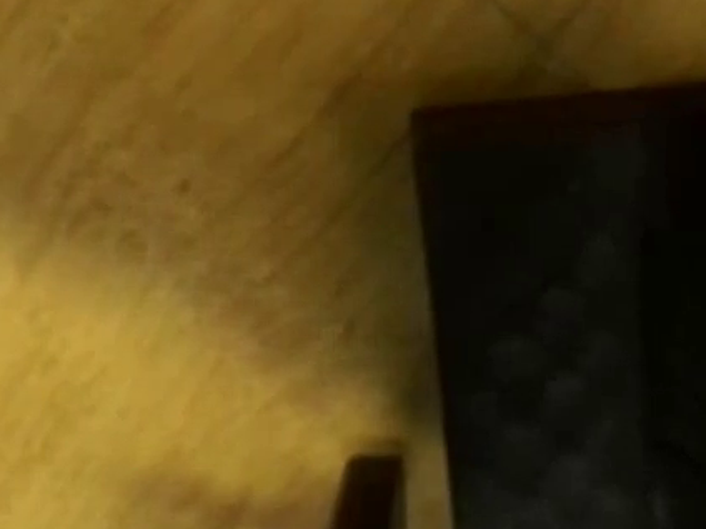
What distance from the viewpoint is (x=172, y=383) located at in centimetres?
16.3

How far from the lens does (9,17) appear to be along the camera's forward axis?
5.84 inches

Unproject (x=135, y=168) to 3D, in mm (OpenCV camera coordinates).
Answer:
(-26, -11, 154)

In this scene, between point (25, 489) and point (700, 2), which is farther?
point (25, 489)

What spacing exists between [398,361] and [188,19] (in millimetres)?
50

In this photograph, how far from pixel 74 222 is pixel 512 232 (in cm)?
5.4

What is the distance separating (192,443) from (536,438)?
1.83 inches

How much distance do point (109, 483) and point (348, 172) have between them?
5.4 cm

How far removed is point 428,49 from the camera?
0.485 feet

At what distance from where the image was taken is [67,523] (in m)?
0.170

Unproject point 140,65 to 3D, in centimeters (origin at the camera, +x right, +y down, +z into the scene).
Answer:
(-2.5, -2.3, 15.0)

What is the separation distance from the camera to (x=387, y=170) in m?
0.153

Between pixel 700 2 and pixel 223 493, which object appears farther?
pixel 223 493

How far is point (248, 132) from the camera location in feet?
0.498

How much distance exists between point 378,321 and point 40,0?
0.182 feet

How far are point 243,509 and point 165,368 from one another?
23 millimetres

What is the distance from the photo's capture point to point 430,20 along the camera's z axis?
0.481 feet

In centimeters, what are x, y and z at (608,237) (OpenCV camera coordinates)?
(3.0, -0.3, 14.3)

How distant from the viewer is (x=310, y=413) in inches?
6.45

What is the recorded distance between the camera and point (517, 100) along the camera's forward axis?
5.83 inches
